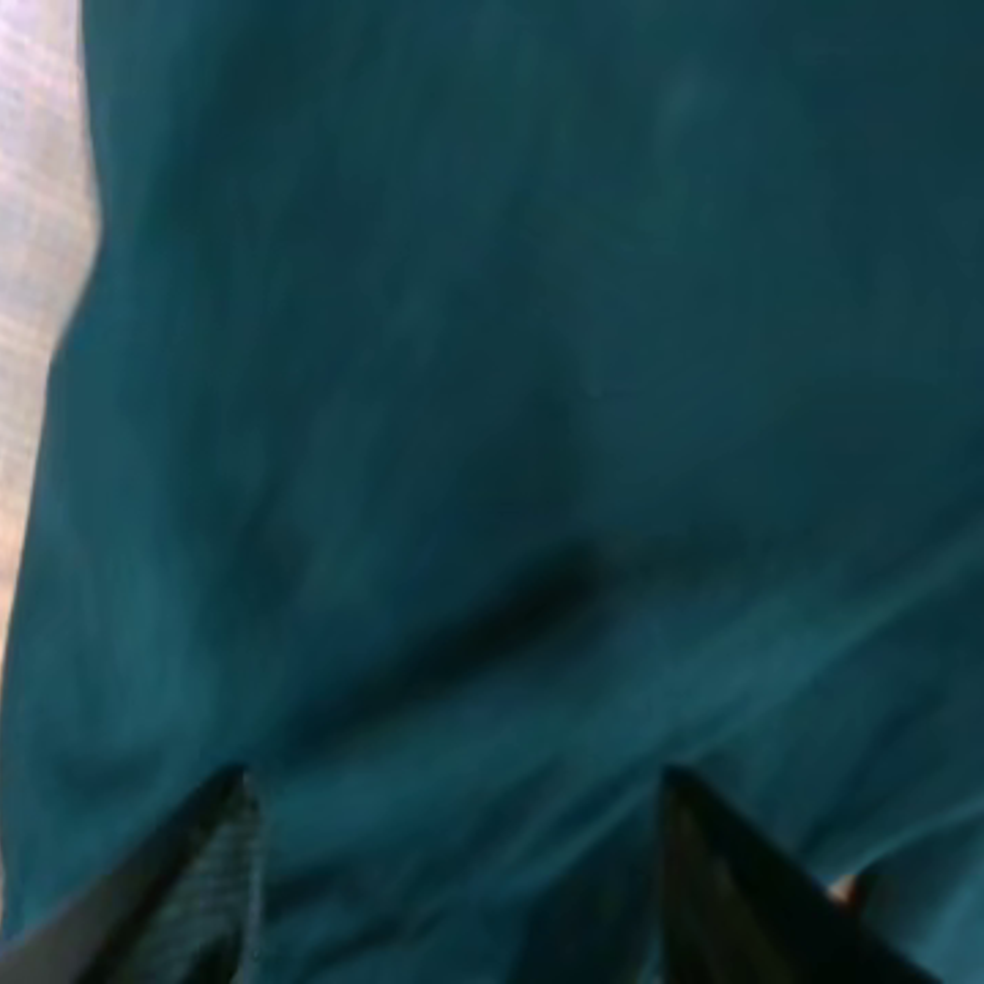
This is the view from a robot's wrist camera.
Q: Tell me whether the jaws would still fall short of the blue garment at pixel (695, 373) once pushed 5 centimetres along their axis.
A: yes
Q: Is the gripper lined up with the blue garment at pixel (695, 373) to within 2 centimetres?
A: no
